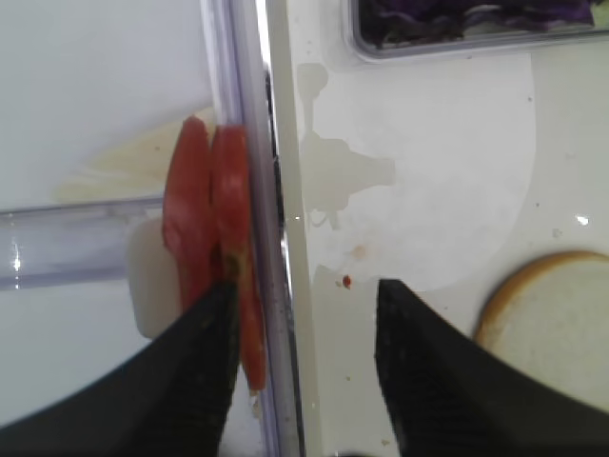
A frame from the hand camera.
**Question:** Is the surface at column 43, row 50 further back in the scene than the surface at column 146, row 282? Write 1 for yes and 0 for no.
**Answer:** 1

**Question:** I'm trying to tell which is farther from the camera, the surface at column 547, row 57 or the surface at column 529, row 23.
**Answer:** surface at column 547, row 57

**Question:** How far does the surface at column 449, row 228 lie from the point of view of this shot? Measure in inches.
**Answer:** 8.1

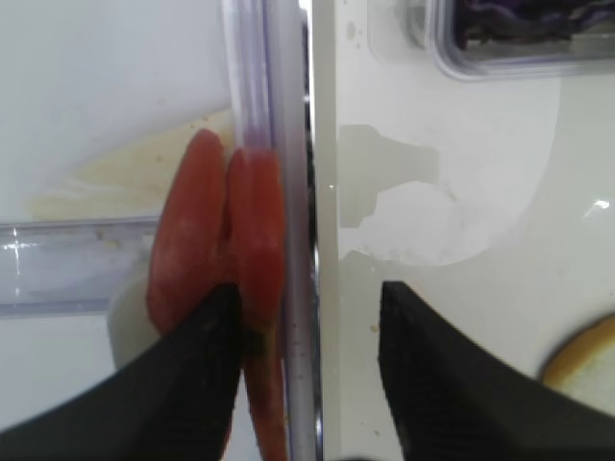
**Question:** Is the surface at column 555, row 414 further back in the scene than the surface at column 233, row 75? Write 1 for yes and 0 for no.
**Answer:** 0

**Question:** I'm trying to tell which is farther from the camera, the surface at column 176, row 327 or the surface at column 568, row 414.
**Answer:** surface at column 176, row 327

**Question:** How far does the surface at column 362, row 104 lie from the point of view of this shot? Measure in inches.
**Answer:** 5.9

